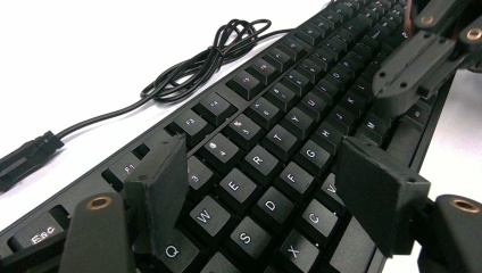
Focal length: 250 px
> Printed on a clear overhead transparency and flipped over, which side of the USB plug would the letter keys at (267, 175) show up on, right or left?
left
> If a robot told to pick up whichever of the USB plug or the letter keys at (267, 175) is on the right grabbed the wrong one, which did it grab?
the USB plug
